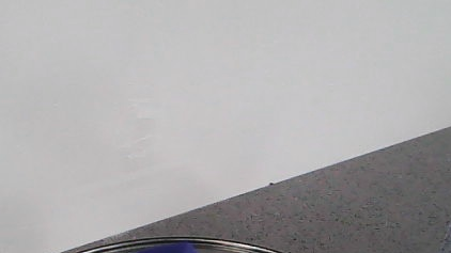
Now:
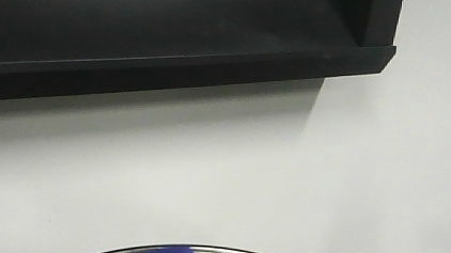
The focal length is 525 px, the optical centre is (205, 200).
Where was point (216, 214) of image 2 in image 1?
[132, 29]
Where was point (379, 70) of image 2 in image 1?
out of view
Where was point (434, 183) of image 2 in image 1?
[426, 7]
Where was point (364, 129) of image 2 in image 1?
out of view
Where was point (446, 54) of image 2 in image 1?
out of view
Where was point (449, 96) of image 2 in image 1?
out of view
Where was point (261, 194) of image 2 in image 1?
[197, 5]
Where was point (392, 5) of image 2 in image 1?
out of view
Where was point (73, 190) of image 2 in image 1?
out of view
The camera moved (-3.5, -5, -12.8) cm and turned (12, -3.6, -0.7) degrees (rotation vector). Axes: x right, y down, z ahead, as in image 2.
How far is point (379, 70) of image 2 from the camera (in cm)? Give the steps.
Match in image 1: out of view, so can't triangulate
Depth by eye ≈ 44.9 cm
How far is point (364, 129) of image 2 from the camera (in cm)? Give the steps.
Match in image 1: out of view, so can't triangulate
Depth by eye ≈ 54.8 cm
